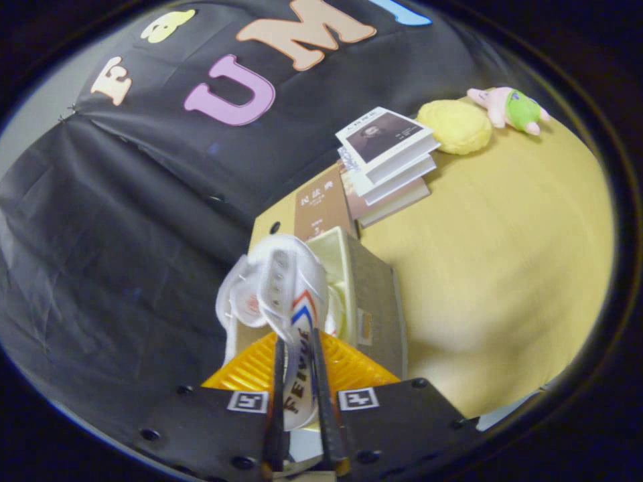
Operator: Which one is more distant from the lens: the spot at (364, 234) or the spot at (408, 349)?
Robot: Looks like the spot at (364, 234).
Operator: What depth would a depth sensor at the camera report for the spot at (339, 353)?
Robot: Roughly 0.104 metres.
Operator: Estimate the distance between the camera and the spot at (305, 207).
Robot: Approximately 0.599 metres.
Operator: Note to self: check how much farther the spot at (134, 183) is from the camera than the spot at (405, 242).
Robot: 0.252 metres more distance.
